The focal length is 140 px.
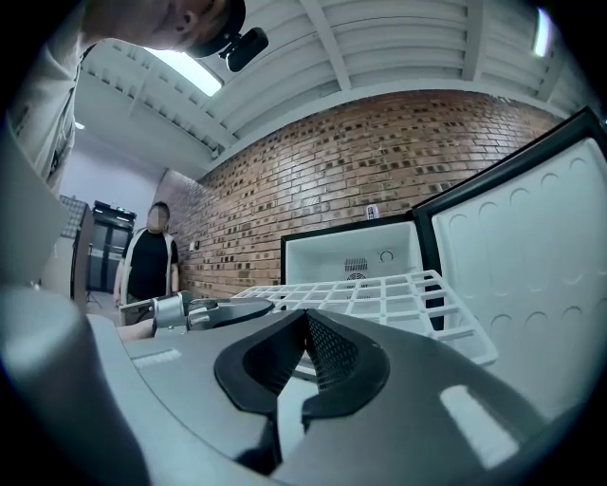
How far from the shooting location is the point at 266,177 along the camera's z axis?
3.599 feet

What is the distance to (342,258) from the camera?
569 millimetres

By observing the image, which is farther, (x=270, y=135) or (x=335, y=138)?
(x=270, y=135)

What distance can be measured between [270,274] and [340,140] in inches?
40.44

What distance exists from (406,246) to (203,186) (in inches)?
89.43

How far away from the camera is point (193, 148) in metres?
1.516

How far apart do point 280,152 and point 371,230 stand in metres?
1.111

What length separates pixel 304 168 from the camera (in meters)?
0.941

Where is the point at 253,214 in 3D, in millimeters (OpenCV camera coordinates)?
(-400, -207, 1060)

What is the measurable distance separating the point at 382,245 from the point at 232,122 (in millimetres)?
2211

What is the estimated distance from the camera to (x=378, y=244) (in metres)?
0.451

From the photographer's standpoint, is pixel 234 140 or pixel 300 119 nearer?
pixel 300 119

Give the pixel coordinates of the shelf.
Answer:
(379, 289)

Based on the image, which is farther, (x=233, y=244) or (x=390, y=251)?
(x=233, y=244)

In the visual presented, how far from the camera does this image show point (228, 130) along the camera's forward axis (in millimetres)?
1528

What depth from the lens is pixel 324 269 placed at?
1.955ft

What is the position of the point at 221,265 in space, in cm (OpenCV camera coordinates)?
(-72.0, 21.2, 111.4)

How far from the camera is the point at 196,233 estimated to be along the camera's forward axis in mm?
1444
